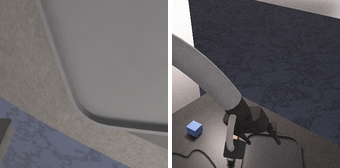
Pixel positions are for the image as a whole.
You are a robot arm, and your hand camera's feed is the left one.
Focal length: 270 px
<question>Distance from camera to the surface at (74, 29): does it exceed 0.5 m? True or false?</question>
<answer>False.</answer>
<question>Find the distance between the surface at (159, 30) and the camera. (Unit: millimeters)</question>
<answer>I'd estimate 247 mm.</answer>
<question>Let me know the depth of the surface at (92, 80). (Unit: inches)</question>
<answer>12.9 in.</answer>
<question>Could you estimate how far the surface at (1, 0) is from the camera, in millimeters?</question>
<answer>Roughly 313 mm from the viewpoint.</answer>
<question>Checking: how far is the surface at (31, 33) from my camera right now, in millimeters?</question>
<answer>Depth: 326 mm.</answer>
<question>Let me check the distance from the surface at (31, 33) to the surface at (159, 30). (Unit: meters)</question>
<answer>It's about 0.159 m.</answer>
